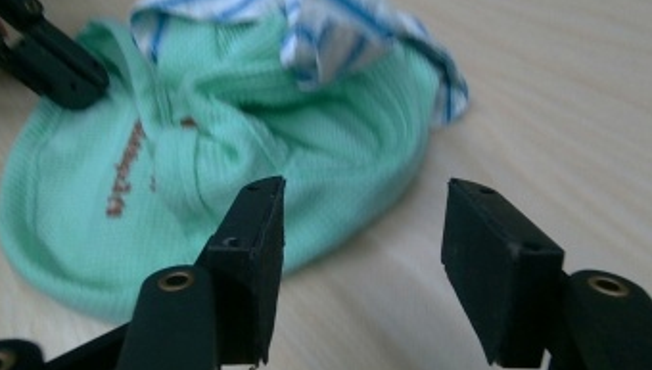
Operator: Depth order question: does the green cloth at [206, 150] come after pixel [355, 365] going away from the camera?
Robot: yes
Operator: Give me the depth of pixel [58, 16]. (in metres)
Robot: Around 0.279 m.
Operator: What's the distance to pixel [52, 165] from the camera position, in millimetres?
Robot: It's about 202 mm away.
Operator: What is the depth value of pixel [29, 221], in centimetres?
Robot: Approximately 18.7 cm.
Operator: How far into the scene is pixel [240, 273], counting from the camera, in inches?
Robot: Roughly 2.7 in from the viewpoint.
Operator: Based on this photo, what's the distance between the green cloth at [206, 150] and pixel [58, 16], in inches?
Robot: About 8.0 in apart.
